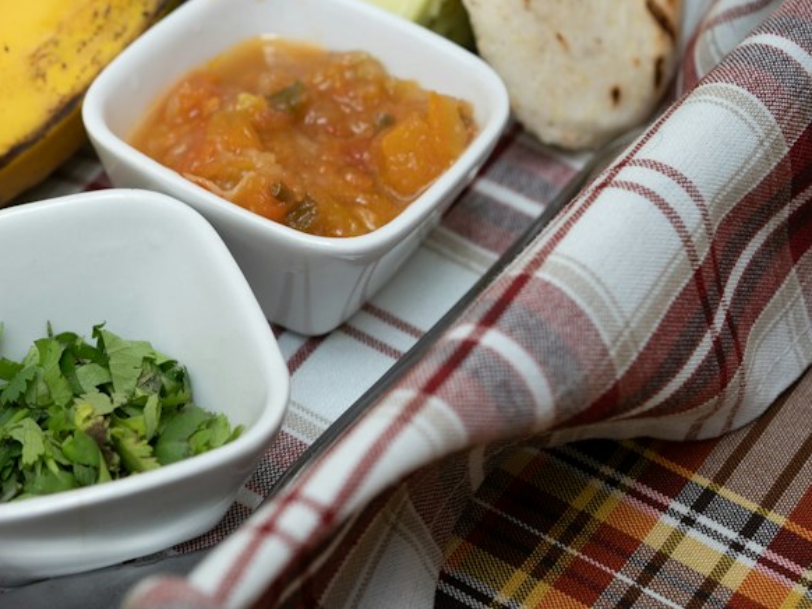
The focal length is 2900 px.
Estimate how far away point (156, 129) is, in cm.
59.6
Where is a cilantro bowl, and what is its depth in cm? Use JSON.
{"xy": [74, 377], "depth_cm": 53.3}
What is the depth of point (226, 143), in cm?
58.0
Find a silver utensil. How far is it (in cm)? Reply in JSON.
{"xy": [99, 591], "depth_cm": 50.7}
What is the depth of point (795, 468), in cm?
55.0
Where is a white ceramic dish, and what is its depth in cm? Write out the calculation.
Pixel: (251, 239)
Endpoints: (130, 46), (440, 214)
Apparent size = sqrt((440 - 130)^2 + (214 - 46)^2) = 353 px
True size: about 7.2 cm
Distance from the camera = focal length * true size / apparent size = 2900 * 7.2 / 353 = 59.2 cm
